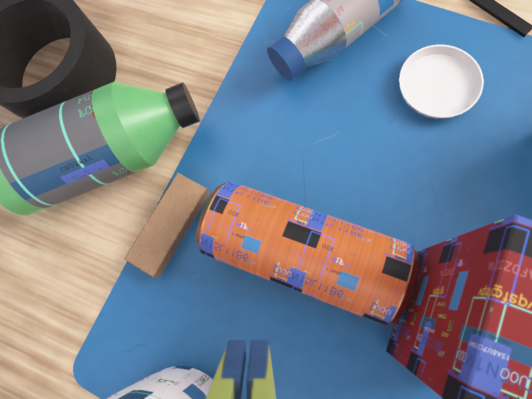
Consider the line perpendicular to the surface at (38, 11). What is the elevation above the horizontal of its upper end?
0°.

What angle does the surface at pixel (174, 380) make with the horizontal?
90°.

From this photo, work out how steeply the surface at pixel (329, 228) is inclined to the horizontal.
36°.

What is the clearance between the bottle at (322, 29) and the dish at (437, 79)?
3.7 centimeters.

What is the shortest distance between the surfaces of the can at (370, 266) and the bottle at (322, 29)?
9.1 centimeters.

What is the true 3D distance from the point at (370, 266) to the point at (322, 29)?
16.8 centimeters.

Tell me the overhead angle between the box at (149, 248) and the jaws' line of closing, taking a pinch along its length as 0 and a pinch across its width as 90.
60°.

